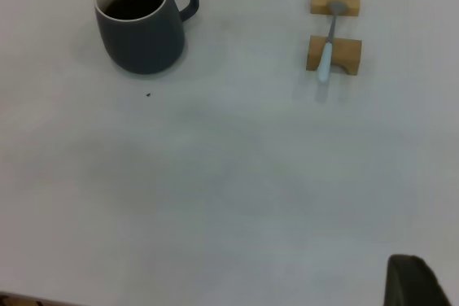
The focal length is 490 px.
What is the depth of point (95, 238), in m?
0.492
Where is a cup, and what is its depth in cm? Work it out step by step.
Position in the image: (142, 40)
Endpoints: (96, 19), (183, 26)
Size in the image = √((183 - 96)² + (26 - 19)²) = 87 px
True size ≈ 10.0 cm
Depth = focal length · true size / size in the image = 490 · 10.0 / 87 = 56.3 cm
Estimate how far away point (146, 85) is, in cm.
58.6
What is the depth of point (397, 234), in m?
0.491
